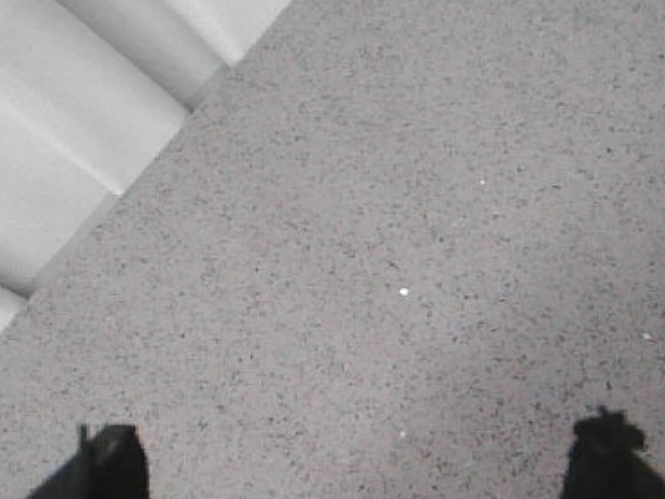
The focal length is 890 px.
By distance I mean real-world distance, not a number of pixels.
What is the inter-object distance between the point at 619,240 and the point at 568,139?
2.53 inches

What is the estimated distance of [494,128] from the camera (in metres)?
0.481

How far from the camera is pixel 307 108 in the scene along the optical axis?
53.8 cm

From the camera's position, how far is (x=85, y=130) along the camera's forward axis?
51.3 cm

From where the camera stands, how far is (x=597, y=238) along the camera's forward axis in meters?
0.433

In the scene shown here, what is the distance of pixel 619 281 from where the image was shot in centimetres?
42.0

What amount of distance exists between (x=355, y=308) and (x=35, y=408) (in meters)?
0.204

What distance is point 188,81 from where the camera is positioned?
0.573 meters

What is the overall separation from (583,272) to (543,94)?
0.107m

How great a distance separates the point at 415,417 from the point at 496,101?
0.179 meters

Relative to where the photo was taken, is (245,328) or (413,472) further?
(245,328)

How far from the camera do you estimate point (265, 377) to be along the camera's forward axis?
1.562 ft

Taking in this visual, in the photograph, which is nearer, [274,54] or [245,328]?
[245,328]

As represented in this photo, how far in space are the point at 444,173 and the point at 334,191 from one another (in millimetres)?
65

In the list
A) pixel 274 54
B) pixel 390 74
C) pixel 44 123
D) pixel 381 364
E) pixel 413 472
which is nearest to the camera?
pixel 413 472

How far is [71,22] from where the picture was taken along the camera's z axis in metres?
0.476

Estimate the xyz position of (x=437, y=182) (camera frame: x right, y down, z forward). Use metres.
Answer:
(0.057, -0.036, 0.482)

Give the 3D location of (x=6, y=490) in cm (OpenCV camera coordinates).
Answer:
(-18.4, 13.6, 51.3)

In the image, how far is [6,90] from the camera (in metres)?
0.463

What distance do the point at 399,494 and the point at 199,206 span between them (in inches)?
8.54

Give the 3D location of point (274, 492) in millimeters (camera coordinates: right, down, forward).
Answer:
(-29, 122, 448)

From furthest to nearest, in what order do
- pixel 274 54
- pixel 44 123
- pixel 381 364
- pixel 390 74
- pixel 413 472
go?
pixel 274 54
pixel 390 74
pixel 44 123
pixel 381 364
pixel 413 472
